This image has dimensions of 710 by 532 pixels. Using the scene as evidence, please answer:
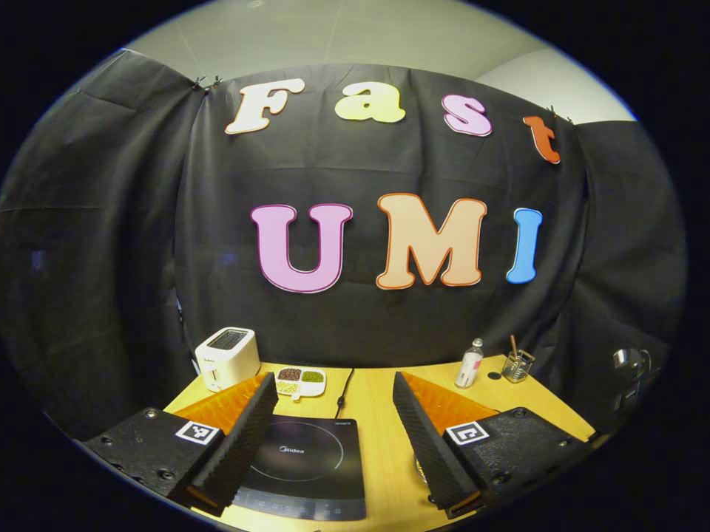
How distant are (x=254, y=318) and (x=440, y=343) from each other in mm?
615

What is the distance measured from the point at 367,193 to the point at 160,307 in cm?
84.2

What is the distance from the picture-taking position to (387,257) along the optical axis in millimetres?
643

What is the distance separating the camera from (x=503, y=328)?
2.298ft

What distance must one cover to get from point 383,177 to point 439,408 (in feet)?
2.074

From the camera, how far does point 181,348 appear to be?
70.5 cm

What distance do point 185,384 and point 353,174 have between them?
44.69 inches

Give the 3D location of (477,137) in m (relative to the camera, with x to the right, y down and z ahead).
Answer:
(0.401, -0.461, 0.573)

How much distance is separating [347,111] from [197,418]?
2.673 feet

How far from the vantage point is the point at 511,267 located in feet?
2.131

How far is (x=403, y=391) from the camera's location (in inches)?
4.81

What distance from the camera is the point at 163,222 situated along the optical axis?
0.618 meters

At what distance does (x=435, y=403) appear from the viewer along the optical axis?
0.098 meters

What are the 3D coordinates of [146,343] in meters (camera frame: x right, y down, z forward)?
(-0.758, 0.325, 0.568)

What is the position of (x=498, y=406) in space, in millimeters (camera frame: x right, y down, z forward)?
(428, 453, 472)

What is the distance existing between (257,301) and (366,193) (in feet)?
1.614

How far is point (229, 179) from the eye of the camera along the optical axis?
0.633 m

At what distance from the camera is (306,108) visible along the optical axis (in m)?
0.595
